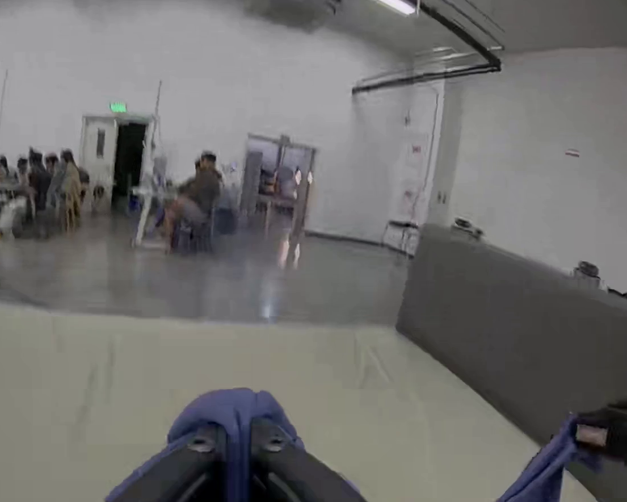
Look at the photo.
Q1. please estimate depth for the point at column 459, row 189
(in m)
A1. 7.6 m

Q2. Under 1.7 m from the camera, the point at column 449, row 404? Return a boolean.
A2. true

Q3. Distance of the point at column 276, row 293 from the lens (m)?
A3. 3.3 m

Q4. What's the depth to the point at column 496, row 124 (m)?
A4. 6.6 m

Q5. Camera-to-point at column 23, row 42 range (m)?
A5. 3.9 m

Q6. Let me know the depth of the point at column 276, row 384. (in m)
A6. 0.9 m

